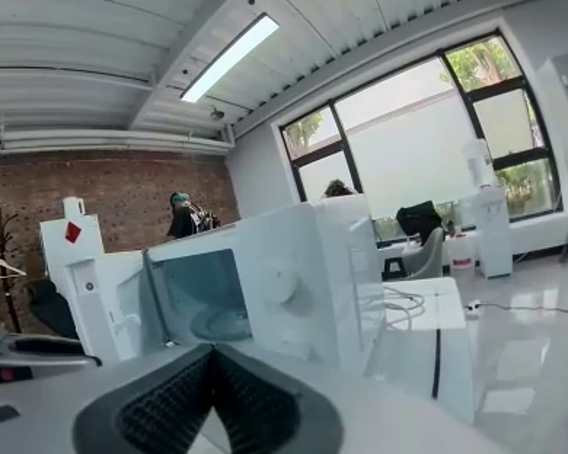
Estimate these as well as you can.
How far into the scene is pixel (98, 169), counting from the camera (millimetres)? Approximately 1910mm.
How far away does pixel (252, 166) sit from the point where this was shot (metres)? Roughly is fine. Pixel (252, 166) sits about 3.43m away.
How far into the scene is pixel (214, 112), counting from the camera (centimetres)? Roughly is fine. Roughly 231cm from the viewpoint.
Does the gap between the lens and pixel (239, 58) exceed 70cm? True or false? True
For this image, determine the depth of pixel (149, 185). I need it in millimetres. It's 2431mm away.
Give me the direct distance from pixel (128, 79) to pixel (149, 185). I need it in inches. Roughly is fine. Just about 52in.
